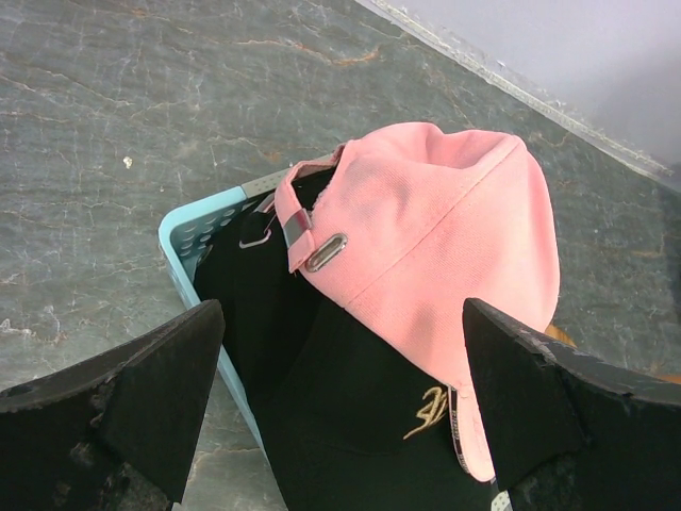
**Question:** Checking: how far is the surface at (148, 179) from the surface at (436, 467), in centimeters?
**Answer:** 30.8

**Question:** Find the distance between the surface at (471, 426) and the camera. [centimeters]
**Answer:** 23.1

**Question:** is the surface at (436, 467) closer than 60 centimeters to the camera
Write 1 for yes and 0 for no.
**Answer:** 1

